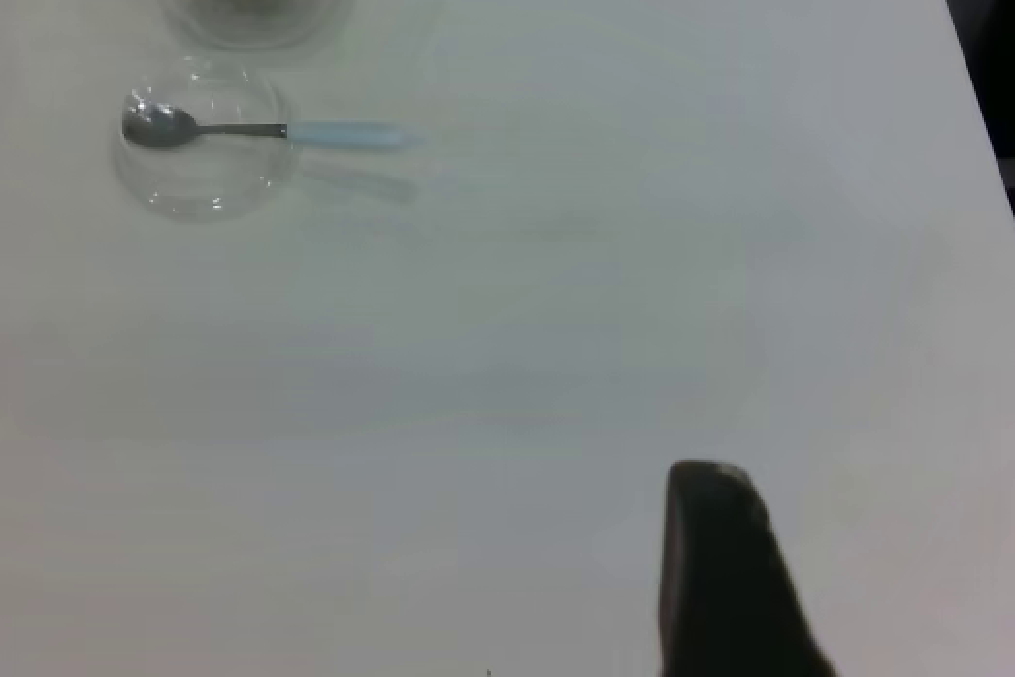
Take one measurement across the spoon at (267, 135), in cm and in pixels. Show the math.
Actual size: about 13.3 cm
Opposite edges: (124, 122), (402, 148)
Apparent size = sqrt((402 - 124)^2 + (148 - 122)^2) = 279 px
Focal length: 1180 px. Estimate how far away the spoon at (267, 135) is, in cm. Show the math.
Depth = focal length * actual size / apparent size = 1180 * 13.3 / 279 = 56.3 cm
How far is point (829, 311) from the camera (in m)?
0.523
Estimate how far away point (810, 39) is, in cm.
60.6
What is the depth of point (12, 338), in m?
0.512
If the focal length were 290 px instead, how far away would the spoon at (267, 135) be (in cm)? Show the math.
Depth = focal length * actual size / apparent size = 290 * 13.3 / 279 = 13.8 cm
